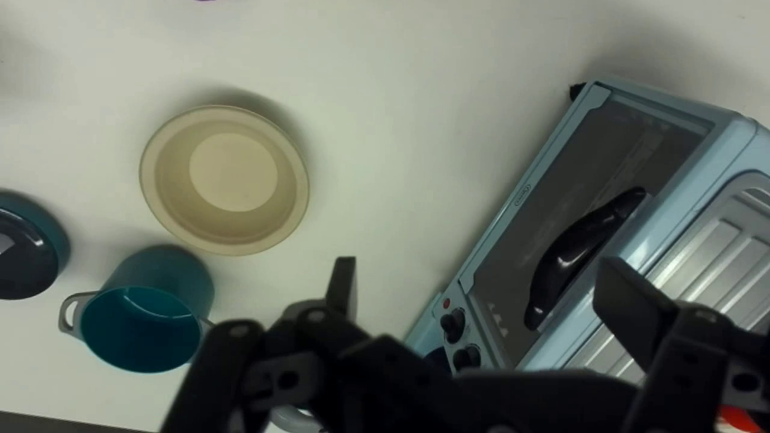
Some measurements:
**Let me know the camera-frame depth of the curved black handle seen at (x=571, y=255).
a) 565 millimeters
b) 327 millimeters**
b)

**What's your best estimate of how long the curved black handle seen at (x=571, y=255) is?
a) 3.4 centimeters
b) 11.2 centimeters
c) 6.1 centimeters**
b)

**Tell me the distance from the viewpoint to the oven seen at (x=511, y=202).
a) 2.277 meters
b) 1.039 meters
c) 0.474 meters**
c)

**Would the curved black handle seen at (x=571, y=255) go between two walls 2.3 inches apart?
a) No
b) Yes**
b)

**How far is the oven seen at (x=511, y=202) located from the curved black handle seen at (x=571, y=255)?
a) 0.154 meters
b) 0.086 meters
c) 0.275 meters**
a)

